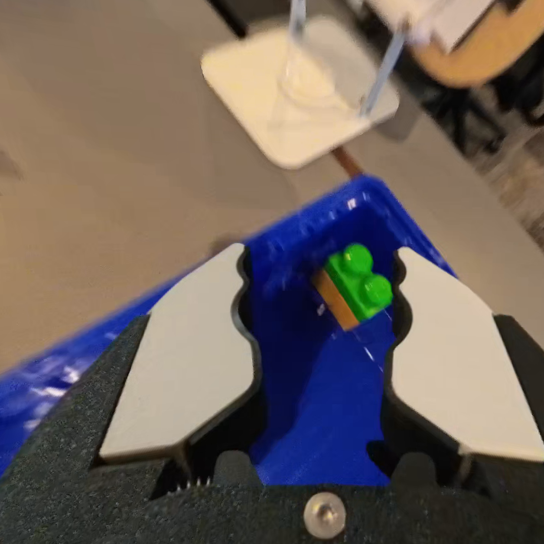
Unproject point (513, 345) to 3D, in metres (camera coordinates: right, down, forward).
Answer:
(0.057, 0.017, 0.073)

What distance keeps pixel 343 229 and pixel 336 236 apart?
0.010 m

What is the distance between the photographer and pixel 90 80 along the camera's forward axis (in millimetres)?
398

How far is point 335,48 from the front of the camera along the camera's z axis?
470 mm

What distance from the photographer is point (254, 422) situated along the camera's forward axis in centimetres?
7.3

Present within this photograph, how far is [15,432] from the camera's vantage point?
252 mm

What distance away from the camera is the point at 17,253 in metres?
0.333

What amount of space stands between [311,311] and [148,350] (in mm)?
279

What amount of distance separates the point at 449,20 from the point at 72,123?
1.162ft

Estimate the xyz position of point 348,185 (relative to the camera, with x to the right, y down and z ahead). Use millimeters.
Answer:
(69, -73, 288)

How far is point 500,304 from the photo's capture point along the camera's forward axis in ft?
1.295

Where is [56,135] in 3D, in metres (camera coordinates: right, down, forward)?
(-0.198, -0.130, 0.373)

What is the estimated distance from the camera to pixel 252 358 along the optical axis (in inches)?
3.13

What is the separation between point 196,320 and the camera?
0.093 m

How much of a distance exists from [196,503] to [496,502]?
0.147 ft

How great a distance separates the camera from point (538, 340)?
0.387 m
